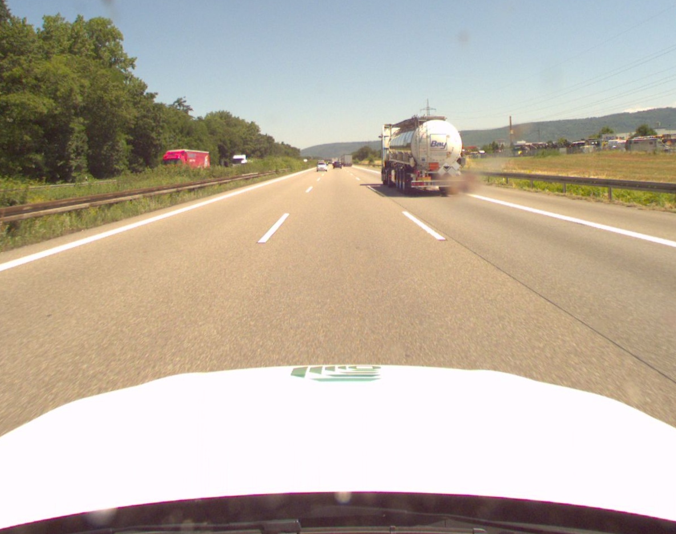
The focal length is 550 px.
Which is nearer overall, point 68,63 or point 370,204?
point 370,204

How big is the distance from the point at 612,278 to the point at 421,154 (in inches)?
607

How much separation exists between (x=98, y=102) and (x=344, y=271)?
7074 cm

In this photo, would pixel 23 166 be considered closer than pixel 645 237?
No

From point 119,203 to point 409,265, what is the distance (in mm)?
11978

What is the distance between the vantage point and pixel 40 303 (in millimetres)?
6309

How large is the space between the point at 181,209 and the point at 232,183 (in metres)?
15.1

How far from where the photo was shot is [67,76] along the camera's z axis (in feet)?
181

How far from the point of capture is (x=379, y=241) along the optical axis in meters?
10.6

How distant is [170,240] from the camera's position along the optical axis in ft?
37.0

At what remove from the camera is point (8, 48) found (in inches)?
2045

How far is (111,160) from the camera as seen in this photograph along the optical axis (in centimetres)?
7102

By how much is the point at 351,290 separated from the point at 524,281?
219cm

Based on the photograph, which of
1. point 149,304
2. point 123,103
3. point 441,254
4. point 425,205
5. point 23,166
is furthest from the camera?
point 123,103

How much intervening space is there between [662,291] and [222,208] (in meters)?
14.8

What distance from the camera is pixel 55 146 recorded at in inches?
2332

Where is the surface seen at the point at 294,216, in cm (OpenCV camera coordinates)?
(-125, -143, 1560)

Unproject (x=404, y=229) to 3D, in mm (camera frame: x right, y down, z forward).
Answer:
(1451, -859, 12382)

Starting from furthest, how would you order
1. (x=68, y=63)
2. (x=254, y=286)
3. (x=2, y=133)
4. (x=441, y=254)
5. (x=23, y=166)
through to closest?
(x=68, y=63)
(x=23, y=166)
(x=2, y=133)
(x=441, y=254)
(x=254, y=286)

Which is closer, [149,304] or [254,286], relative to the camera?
[149,304]

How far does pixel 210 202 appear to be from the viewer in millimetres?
21724

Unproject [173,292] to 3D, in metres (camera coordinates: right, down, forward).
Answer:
(-1.97, 0.28, 6.75)

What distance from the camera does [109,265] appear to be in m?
8.53
